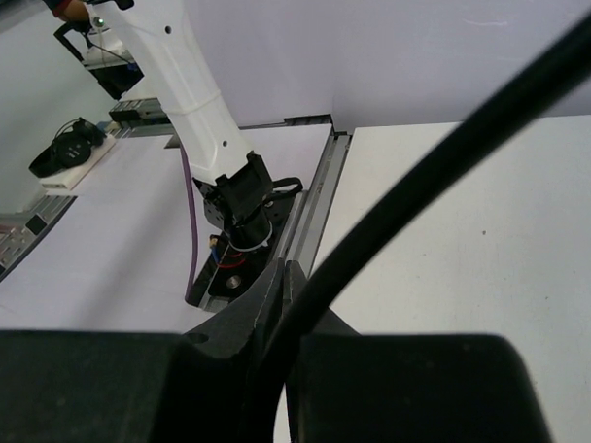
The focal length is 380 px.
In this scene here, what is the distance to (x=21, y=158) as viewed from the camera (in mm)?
2255

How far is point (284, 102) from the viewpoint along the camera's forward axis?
74.6 cm

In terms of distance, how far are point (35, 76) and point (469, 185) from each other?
271.9 cm

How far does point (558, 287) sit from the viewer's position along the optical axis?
0.395 metres

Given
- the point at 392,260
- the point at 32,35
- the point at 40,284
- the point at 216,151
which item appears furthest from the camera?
the point at 32,35

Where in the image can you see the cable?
(446, 163)

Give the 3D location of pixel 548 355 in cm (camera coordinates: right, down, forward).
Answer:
(24.0, 12.7, 35.1)

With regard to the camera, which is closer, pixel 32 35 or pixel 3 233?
pixel 3 233

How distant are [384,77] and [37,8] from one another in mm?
2671

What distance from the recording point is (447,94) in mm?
647

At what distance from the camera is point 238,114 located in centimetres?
79.7

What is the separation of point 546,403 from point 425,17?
529mm

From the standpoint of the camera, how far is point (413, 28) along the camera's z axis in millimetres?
586

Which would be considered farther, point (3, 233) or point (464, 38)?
point (3, 233)

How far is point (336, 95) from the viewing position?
70.6 cm

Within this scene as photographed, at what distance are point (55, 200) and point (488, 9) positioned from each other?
857 mm

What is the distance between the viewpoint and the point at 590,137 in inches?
21.01

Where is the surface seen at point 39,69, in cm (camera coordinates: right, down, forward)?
(-158.7, -94.2, 236.7)
